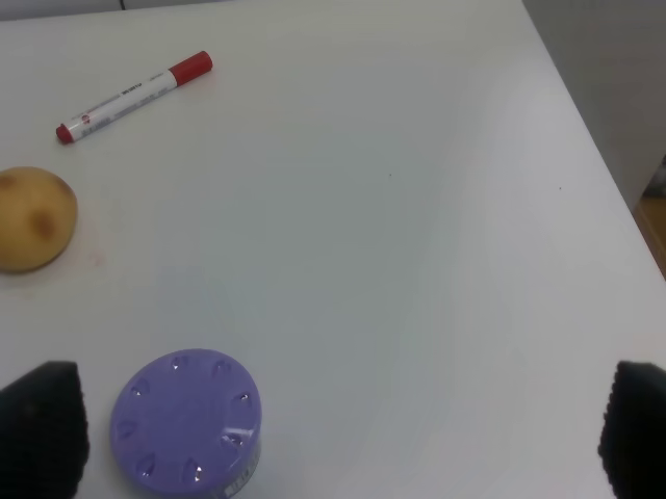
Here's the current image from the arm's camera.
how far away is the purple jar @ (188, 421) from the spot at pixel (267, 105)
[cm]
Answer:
30.8 cm
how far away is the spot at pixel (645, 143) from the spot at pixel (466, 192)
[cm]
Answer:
63.6 cm
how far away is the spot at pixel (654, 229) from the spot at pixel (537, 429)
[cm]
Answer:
109.5 cm
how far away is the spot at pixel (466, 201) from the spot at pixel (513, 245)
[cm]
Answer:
5.1 cm
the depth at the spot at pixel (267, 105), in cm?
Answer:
54.1 cm
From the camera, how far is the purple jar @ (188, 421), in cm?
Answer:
32.0 cm
